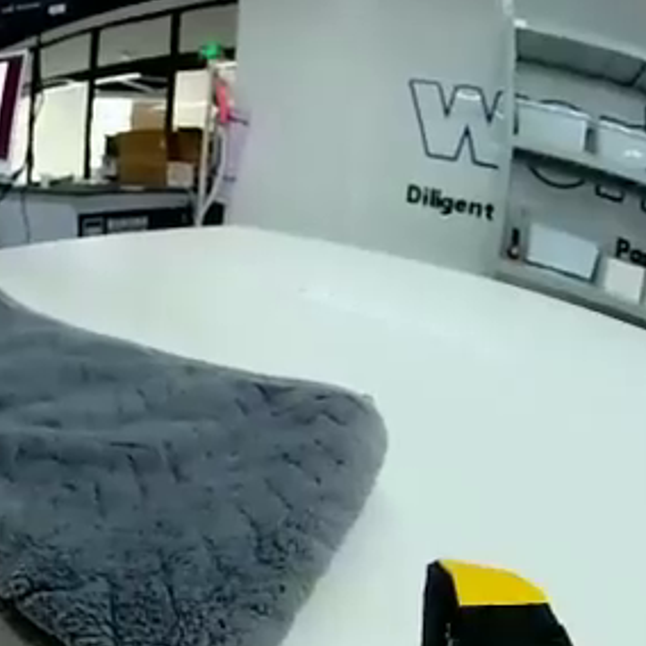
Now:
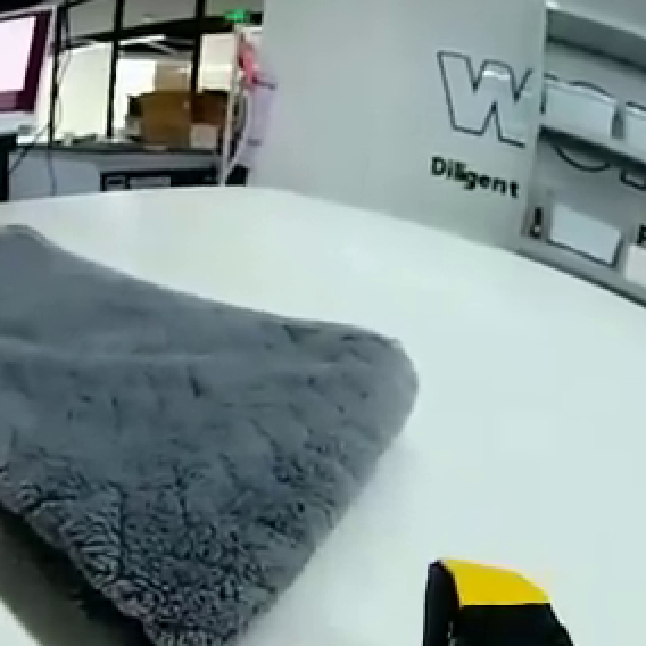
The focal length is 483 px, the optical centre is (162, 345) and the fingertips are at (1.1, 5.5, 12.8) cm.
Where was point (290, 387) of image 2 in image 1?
[265, 461]
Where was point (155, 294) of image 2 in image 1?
[125, 354]
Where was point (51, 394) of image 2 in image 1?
[32, 475]
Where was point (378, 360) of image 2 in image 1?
[351, 421]
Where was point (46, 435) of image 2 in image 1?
[32, 522]
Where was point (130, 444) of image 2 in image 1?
[114, 527]
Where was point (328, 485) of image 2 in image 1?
[307, 564]
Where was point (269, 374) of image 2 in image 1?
[244, 442]
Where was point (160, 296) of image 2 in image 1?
[130, 356]
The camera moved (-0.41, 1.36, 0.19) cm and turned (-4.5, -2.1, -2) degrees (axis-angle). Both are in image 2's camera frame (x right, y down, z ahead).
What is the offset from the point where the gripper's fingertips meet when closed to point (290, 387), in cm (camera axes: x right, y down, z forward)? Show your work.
Same point in image 1: (265, 461)
Lens distortion: too large to triangulate
Depth ≈ 17.1 cm
Right of the camera = (x - centre x) * depth / focal length = (290 - 162) * 17.1 / 483 = 4.5 cm
Down from the camera = (y - centre y) * depth / focal length = (387 - 345) * 17.1 / 483 = 1.5 cm
From the fingertips = (right, down, depth) - fingertips = (4.5, 1.5, 17.1) - (1.1, 5.5, 12.8) = (3.4, -4.0, 4.3) cm
If I closed now, would that point be between the fingertips? no
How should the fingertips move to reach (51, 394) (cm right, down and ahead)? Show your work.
Same point in image 1: (32, 475)
Lens distortion: too large to triangulate
Depth ≈ 16.7 cm
Right of the camera ≈ -4.0 cm
Down from the camera ≈ 1.7 cm
From the fingertips = (right, down, depth) - fingertips = (-4.0, 1.7, 16.7) - (1.1, 5.5, 12.8) = (-5.1, -3.8, 3.9) cm
If I closed now, would that point be between the fingertips? no
